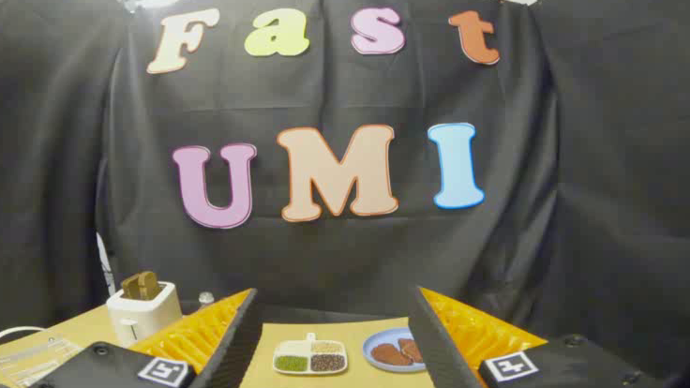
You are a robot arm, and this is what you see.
The camera is separated from the blue plate at column 372, row 350 by 0.598 m.
Measured from the camera, the farther of the spot at column 395, row 301 and the toaster at column 142, row 310 is the spot at column 395, row 301.
Depth-wise, of the spot at column 314, row 20 and the spot at column 563, row 308, the nearer is the spot at column 563, row 308.
Of the spot at column 502, row 119 and the spot at column 598, row 186, the one farther from the camera is the spot at column 502, row 119.
The picture puts the spot at column 534, row 32 at a depth of 1.036 m.
